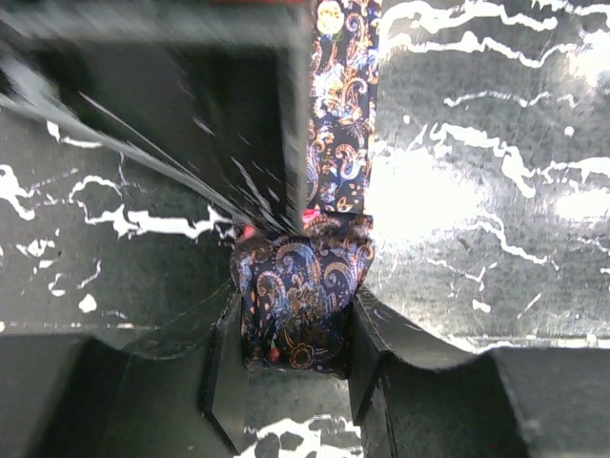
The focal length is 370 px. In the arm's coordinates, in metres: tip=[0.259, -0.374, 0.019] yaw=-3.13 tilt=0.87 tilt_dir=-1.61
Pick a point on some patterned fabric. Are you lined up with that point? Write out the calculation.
Patterned fabric: pixel (297, 281)
Going straight down, the gripper lands at: (301, 280)
Gap right in the picture ≈ -0.003 m
Gap up in the picture ≈ 0.004 m
Picture right, in the arm's axes = (cos(yaw), sin(yaw)) = (cos(-3.13), sin(-3.13)) = (-1.000, -0.012)
Picture up, in the arm's axes = (-sin(yaw), cos(yaw)) = (0.012, -1.000)
Move = gap right × picture right + gap up × picture up = -0.003 × (-1.000, -0.012) + 0.004 × (0.012, -1.000) = (0.003, -0.004) m
Goal = tip + move = (0.259, -0.374) + (0.003, -0.004) = (0.262, -0.378) m
Distance to move = √(0.003² + (-0.004)²) = 0.005 m
Lined up (within 0.02 m)? 0.005 < 0.02, so yes
